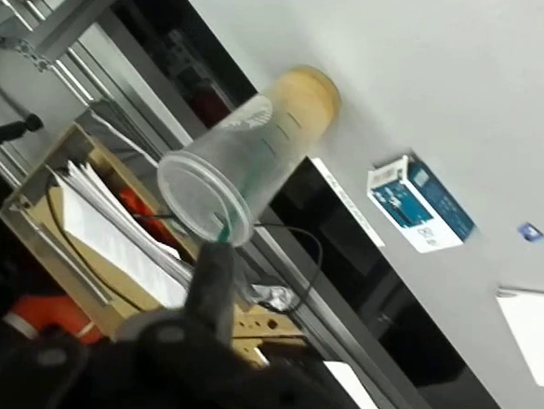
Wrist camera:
**Question:** Could you work out the distance between point [277, 231] and the plastic cup @ [261, 147]? Roughly is fine.
**Answer:** 44 centimeters

**Question:** Checking: how far is point [395, 73] from the small blue box @ [421, 202]? Roughly is fine.
**Answer:** 14 centimeters

**Question:** I'd like the distance from the camera to the plastic cup @ [261, 147]. Roughly is fine.
**Answer:** 59 centimeters

